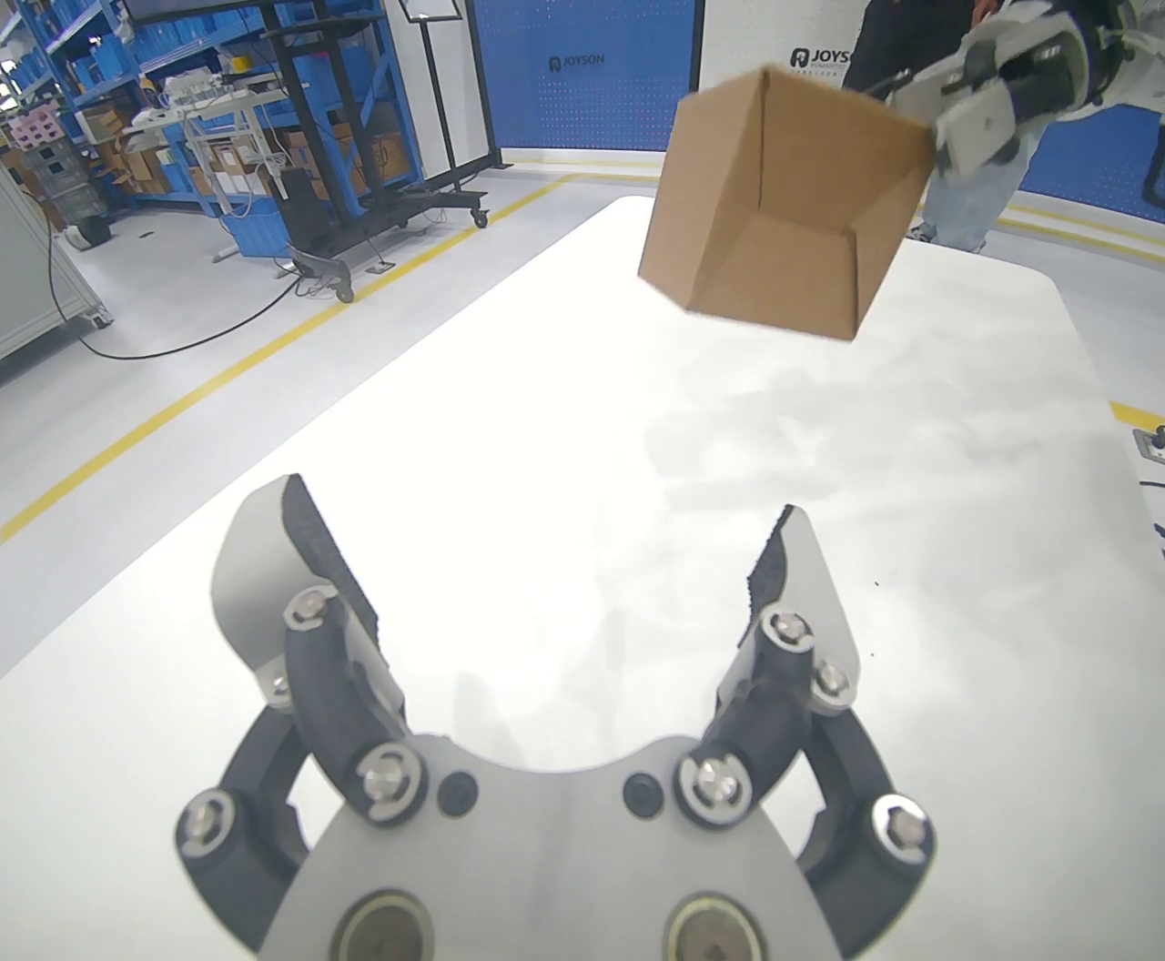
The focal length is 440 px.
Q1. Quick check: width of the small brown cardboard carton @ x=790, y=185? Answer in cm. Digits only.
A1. 10.4

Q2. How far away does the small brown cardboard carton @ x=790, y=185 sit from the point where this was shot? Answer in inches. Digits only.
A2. 6.0

